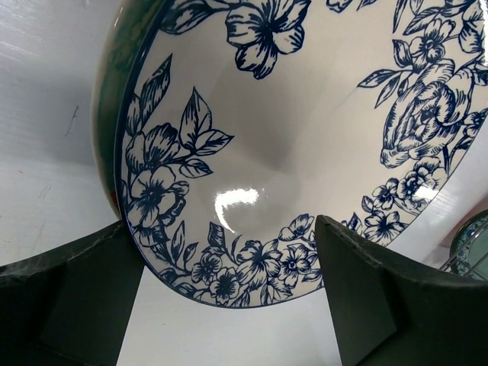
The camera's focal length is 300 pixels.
(1) Is the floral plate at (271, 114) leftward or rightward of the gripper?
(A) left
(B) right
Solution: B
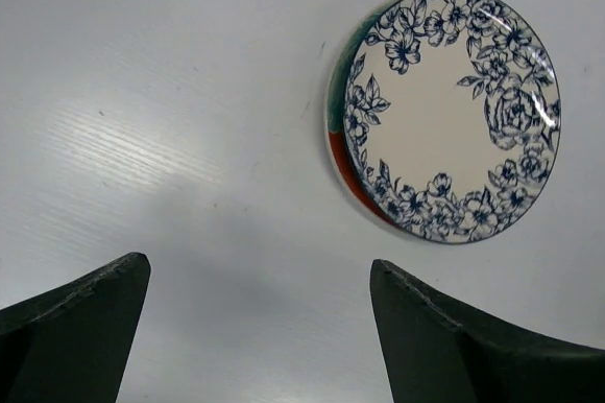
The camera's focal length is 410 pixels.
(2) Is the floral plate at (453, 105) leftward or rightward of the gripper?
(A) right
(B) left
Solution: A
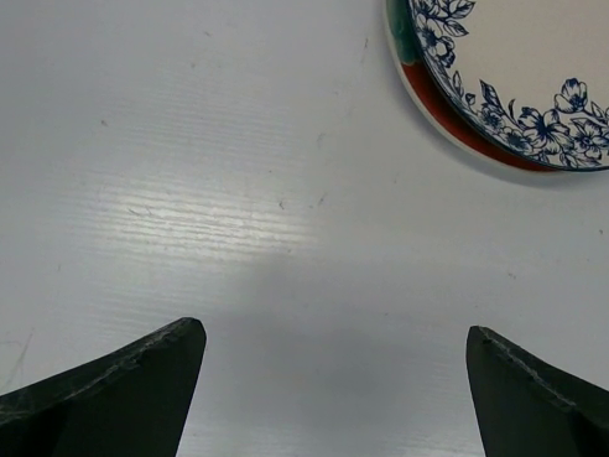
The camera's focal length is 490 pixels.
(3) Is the floral plate at (581, 73) leftward or rightward of the gripper?
(A) left
(B) right
Solution: B
